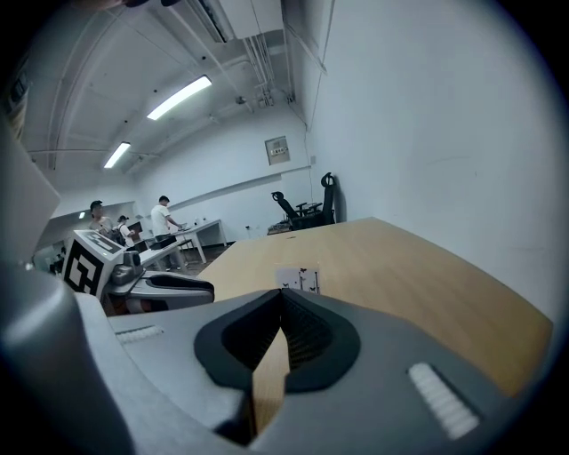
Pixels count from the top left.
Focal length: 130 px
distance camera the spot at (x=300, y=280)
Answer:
0.24 m
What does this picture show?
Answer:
A fisheye view past a grey gripper with black fingers looks over a light wooden table in a white-walled room, with people at a desk and black office chairs in the background.
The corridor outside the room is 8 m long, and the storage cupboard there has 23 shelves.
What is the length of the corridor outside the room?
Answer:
8 m
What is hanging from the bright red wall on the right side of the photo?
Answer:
The wall on the right is white or pale grey, not red, and nothing is hanging from its large bare surface.
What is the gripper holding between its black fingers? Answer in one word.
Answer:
Nothing
